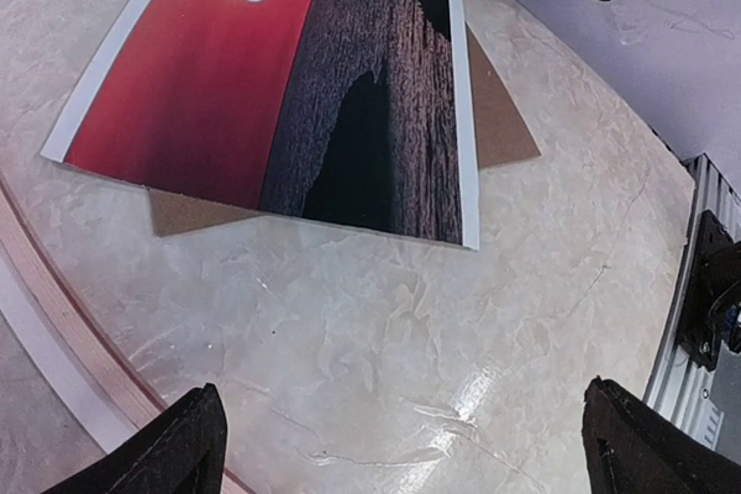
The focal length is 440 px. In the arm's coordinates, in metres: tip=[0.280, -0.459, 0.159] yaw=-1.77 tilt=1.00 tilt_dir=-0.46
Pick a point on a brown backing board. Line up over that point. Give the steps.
Brown backing board: pixel (506, 142)
Where the gripper would land: (304, 413)
Offset right in the image ≈ 0.155 m
Offset up in the image ≈ 0.208 m
Image right, in the arm's axes = (cos(yaw), sin(yaw)) = (cos(-1.77), sin(-1.77)) = (-0.198, -0.980)
Image up, in the arm's axes = (-sin(yaw), cos(yaw)) = (0.980, -0.198)
Move = offset right × image right + offset up × image up = 0.155 × (-0.198, -0.980) + 0.208 × (0.980, -0.198) = (0.173, -0.193) m
New position = tip + move = (0.280, -0.459) + (0.173, -0.193) = (0.453, -0.652) m
Distance to move = √(0.173² + (-0.193)²) = 0.259 m
Lined up to begin with (within 0.02 m)? 0.259 ≥ 0.02, so no
